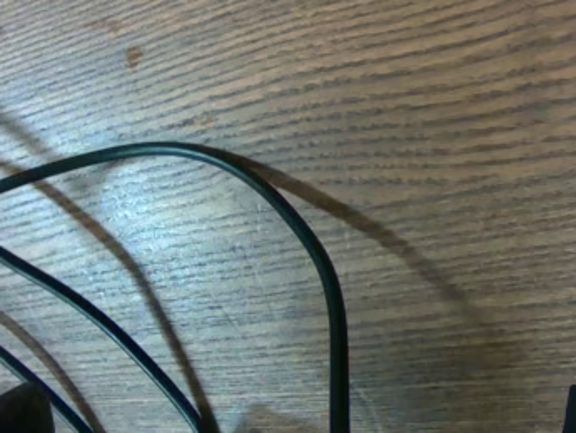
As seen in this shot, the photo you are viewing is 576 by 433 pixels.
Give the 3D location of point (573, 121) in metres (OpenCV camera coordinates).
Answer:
(0.060, -0.020, 0.110)

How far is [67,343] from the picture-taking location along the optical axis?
159mm

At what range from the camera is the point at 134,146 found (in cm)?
14.5

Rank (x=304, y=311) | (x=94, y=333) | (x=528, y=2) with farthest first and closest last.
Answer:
(x=94, y=333) > (x=304, y=311) > (x=528, y=2)

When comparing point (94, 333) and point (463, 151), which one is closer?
point (463, 151)

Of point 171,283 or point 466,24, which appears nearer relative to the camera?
point 466,24

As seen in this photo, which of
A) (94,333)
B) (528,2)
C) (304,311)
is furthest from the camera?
(94,333)

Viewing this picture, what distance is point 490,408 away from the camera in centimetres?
11.9

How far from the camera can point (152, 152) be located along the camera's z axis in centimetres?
14.3

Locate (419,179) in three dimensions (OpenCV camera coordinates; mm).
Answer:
(30, -8, 121)

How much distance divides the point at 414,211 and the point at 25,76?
0.383 feet

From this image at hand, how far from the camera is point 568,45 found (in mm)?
109

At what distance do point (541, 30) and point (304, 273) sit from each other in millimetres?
75

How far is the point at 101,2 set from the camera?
14.8 cm

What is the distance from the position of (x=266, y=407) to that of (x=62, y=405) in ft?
0.21

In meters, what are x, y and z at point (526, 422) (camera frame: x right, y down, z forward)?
(0.053, 0.045, 0.116)

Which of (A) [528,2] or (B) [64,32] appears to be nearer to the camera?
(A) [528,2]

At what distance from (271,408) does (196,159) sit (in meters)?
0.07

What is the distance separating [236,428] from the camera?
0.463 ft

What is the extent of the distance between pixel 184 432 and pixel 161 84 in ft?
0.30

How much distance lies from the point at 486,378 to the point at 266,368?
5.3 centimetres

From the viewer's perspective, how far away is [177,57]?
0.462 ft

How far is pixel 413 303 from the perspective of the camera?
0.404ft
